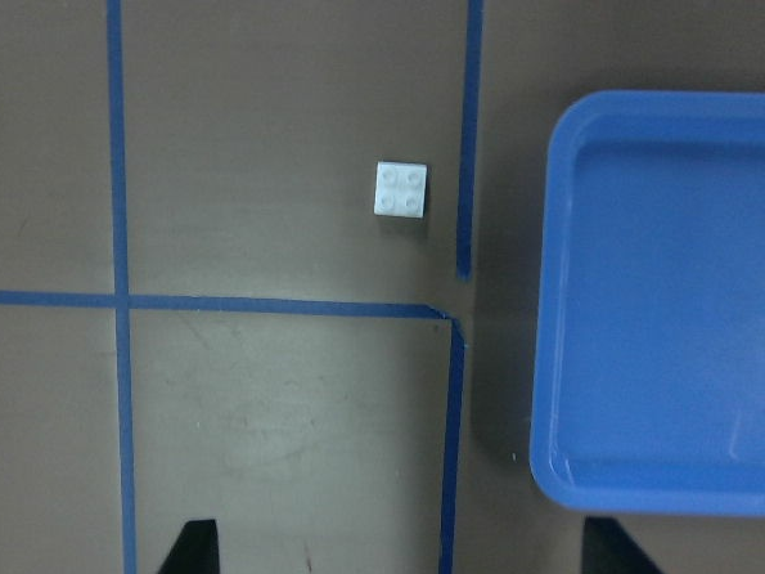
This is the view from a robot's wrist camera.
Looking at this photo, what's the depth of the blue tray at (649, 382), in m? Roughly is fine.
0.42

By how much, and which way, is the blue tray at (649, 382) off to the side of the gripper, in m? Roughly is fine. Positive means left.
-0.19

